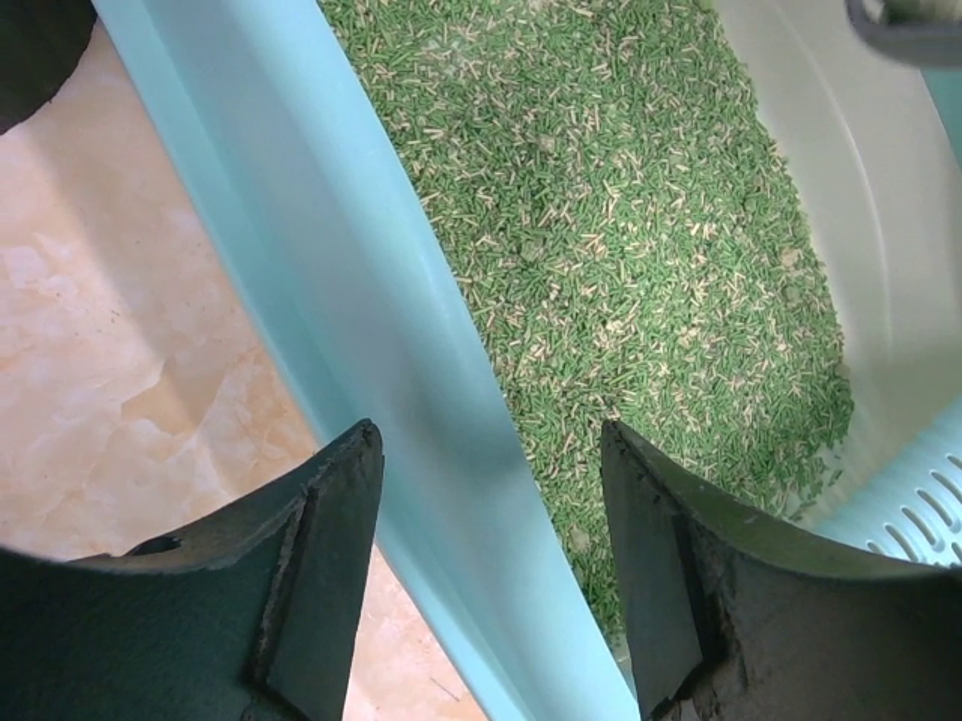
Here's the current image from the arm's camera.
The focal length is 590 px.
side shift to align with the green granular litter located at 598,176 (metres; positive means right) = 0.05
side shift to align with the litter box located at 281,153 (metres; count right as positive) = -0.05
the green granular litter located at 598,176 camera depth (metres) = 0.29
